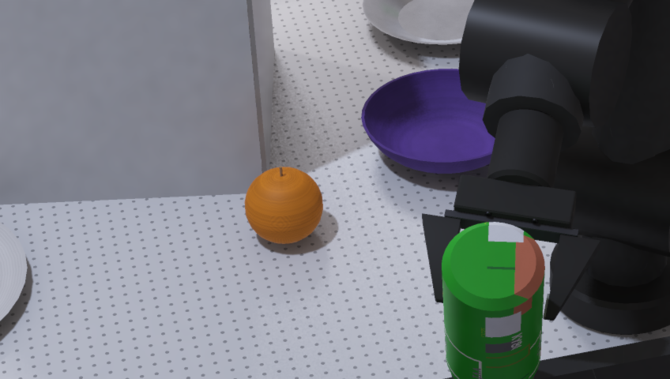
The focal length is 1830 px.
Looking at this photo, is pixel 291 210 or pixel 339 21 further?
pixel 339 21

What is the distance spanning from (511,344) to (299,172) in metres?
0.473

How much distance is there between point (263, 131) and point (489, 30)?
40.3 centimetres

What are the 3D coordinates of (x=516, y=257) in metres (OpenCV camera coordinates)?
(0.122, 0.045, 1.230)

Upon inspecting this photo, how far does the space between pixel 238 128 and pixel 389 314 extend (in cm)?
24.7

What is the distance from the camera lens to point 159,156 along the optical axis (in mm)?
1748

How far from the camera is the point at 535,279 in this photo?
1.222 m

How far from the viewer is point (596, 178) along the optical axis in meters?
1.521

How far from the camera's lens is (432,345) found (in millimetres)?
1580

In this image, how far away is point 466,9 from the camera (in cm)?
202.8

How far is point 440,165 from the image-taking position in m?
1.734

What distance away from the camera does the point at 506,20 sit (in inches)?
54.34

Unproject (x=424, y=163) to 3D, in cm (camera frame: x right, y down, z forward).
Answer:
(8.5, -2.5, 173.5)

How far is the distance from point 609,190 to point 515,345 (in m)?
0.294

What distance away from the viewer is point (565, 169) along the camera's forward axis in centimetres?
153.2

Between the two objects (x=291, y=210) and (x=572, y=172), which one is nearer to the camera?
(x=572, y=172)

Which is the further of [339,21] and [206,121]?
[339,21]

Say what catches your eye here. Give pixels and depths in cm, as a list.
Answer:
- jar [493, 302]: 121.4 cm
